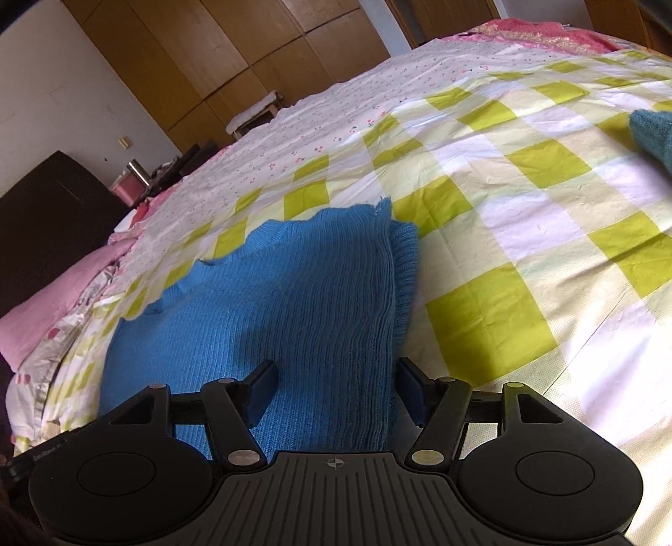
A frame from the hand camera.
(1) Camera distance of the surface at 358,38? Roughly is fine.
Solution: around 1.57 meters
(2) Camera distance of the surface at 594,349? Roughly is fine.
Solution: around 0.10 meters
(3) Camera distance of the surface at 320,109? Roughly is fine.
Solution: around 0.70 meters
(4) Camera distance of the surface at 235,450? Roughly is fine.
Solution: around 0.06 meters
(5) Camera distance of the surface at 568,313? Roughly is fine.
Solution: around 0.12 meters
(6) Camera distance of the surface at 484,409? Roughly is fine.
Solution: around 0.08 meters
